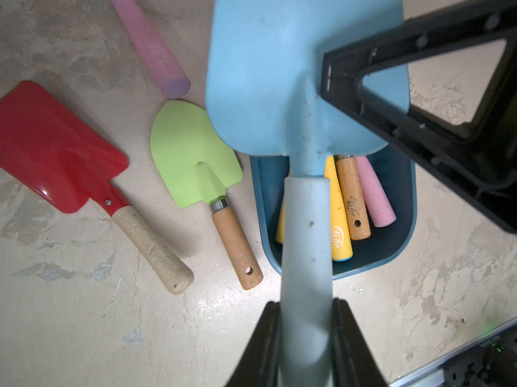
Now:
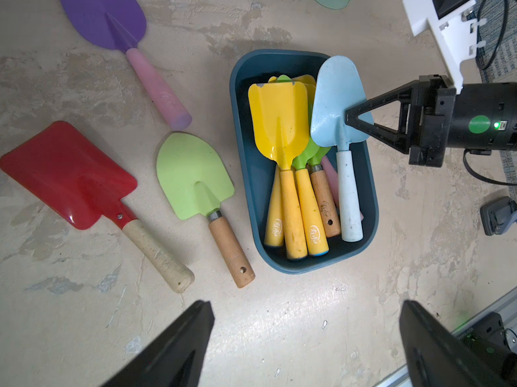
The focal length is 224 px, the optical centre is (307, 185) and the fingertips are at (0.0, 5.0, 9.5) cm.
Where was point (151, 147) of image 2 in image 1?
[143, 117]
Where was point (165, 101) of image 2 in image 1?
[155, 59]
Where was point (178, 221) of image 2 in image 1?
[177, 208]
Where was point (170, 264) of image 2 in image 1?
[165, 263]
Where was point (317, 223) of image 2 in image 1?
[341, 224]
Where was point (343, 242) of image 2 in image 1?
[370, 246]
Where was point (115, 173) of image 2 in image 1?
[101, 149]
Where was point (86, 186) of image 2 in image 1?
[68, 162]
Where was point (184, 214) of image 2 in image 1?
[184, 201]
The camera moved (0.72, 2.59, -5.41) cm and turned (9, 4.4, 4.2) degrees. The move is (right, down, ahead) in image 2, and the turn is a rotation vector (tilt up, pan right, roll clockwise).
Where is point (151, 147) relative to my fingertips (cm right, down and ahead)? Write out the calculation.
Match in image 1: (143, 117)
Lens distortion: small
Corrected for the turn = (143, 117) rotated by (-9, -4.4, -4.2) degrees = (117, 164)
Shift in x = 117 - 151 = -34 px
Pixels from centre = 117 - 307 = -190 px
Depth = (focal length * move right - pixels from centre * move ahead) / shift = (224 * 0.72 - (-190) * (-5.41)) / (-34) = (161.28 - 1027.9) / (-34) = -866.62 / (-34) = 25.5 cm
Right of the camera: about -17.8 cm
Down from the camera: about -4.1 cm
Offset = (right, down, depth) - fingertips = (-17.8, -4.1, 25.5) - (0.0, 5.0, 9.5) = (-17.8, -9.1, 16.0) cm
Between the fingers? no
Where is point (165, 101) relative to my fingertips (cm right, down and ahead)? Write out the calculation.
Match in image 1: (155, 59)
Lens distortion: small
Corrected for the turn = (155, 59) rotated by (-9, -4.4, -4.2) degrees = (133, 108)
Shift in x = 133 - 165 = -32 px
Pixels from centre = 133 - 307 = -174 px
Depth = (focal length * move right - pixels from centre * move ahead) / shift = (224 * 0.72 - (-174) * (-5.41)) / (-32) = (161.28 - 941.34) / (-32) = -780.06 / (-32) = 24.4 cm
Right of the camera: about -15.5 cm
Down from the camera: about -8.6 cm
Offset = (right, down, depth) - fingertips = (-15.5, -8.6, 24.4) - (0.0, 5.0, 9.5) = (-15.5, -13.6, 14.9) cm
Between the fingers? no
